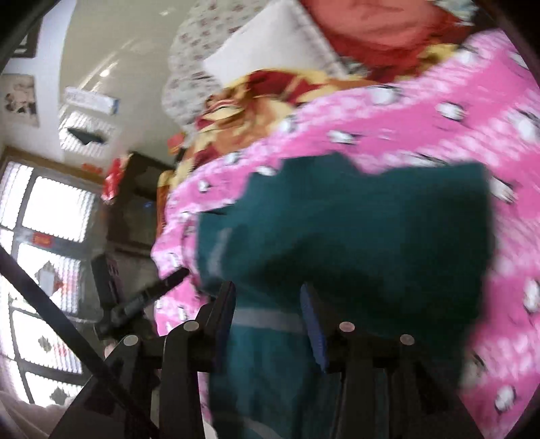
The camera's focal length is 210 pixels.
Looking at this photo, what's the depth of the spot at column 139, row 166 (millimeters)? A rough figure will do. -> 1588 mm
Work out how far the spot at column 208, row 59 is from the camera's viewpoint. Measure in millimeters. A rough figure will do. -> 513 mm
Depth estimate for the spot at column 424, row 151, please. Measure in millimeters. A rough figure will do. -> 191 mm
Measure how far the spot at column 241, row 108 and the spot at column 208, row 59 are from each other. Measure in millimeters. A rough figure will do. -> 279 mm
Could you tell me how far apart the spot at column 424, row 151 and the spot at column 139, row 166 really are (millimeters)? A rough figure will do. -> 2022 mm
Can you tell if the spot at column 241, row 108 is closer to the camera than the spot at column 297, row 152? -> no
